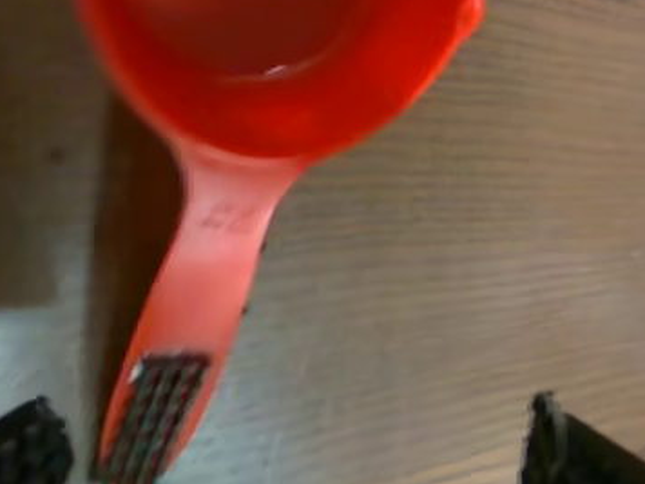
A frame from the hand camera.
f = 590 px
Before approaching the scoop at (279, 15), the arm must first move 0.4 cm to the left and 6.0 cm up.
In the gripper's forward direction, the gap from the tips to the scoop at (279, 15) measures 4.9 cm.
